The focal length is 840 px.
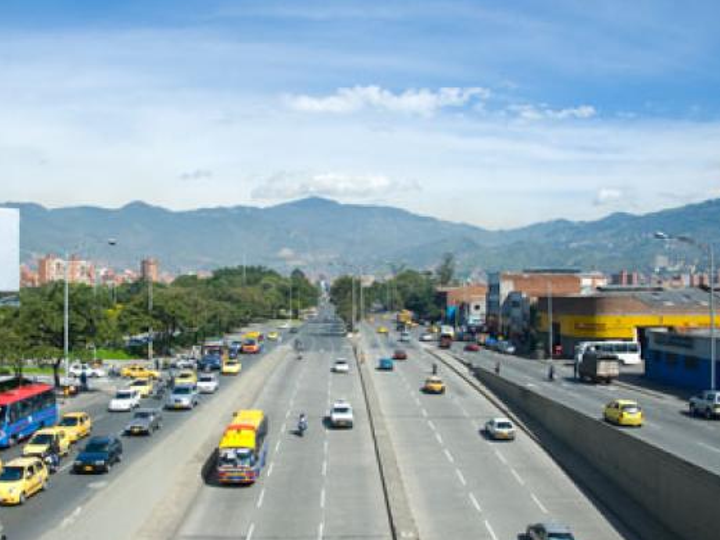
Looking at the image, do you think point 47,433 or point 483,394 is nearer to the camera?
point 47,433

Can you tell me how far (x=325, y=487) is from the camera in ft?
108

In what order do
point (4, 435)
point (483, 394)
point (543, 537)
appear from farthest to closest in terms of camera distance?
point (483, 394)
point (4, 435)
point (543, 537)

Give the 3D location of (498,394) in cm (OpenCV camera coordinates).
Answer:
(963, 873, 5943)

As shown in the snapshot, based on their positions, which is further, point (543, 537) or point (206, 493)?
point (206, 493)

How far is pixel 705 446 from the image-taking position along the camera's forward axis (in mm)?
38539

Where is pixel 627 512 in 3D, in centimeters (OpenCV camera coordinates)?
(962, 876, 3095)

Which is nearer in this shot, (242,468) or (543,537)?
(543,537)

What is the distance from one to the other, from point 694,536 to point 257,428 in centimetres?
1757

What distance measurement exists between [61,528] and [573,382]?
50125 millimetres

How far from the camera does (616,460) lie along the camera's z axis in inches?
1373

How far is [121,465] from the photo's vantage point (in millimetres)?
35070

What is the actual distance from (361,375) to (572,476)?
34664 mm

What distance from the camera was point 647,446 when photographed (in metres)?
31.5

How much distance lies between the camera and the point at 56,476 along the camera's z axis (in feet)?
108

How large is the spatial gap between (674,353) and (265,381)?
104ft

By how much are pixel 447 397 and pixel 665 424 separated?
1712cm

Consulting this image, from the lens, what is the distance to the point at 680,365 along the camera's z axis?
214 feet

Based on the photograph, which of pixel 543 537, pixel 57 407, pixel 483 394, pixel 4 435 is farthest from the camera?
pixel 483 394

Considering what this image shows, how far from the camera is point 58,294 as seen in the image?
2690 inches

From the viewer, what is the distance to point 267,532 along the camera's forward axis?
26544mm

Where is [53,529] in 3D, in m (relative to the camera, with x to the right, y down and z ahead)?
(-9.40, 7.96, 25.24)

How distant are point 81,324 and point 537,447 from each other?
36344mm
